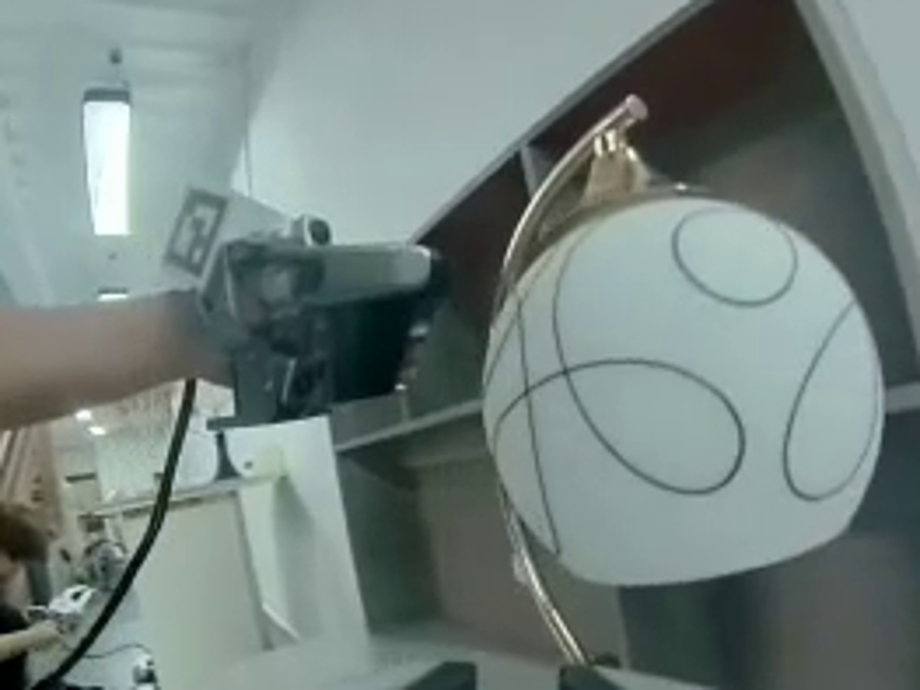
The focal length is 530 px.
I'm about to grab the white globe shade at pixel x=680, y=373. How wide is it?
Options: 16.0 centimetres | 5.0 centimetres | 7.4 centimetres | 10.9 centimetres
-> 10.9 centimetres
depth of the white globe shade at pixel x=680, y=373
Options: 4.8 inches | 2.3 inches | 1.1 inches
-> 4.8 inches
